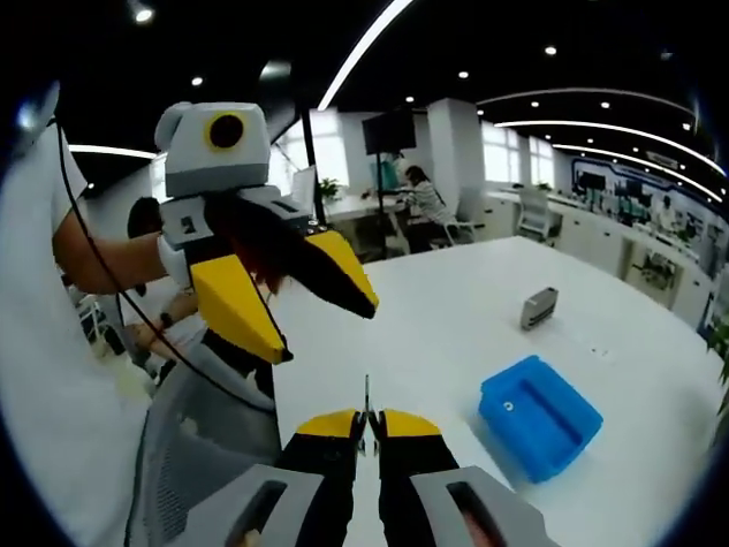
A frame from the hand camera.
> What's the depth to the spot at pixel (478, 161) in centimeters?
About 382.4 cm.
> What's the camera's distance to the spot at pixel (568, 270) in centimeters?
About 65.1 cm.
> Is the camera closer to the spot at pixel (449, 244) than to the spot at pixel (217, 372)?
No.
